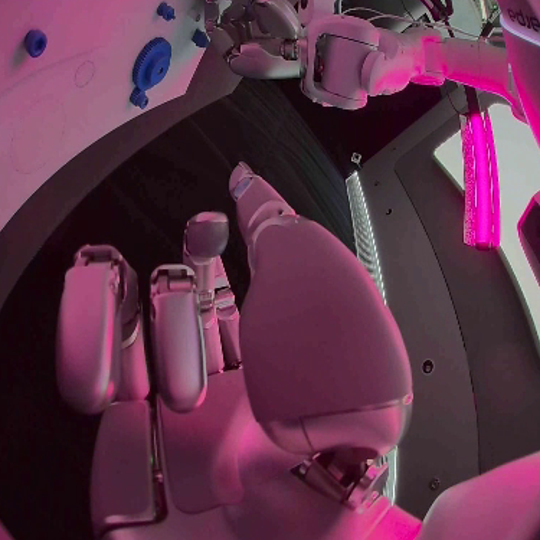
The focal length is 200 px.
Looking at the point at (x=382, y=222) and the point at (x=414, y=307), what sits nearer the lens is the point at (x=414, y=307).
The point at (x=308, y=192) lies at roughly 1.8 meters from the camera.
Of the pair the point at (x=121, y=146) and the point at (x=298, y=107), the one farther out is the point at (x=298, y=107).
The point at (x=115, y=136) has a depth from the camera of 0.2 meters.
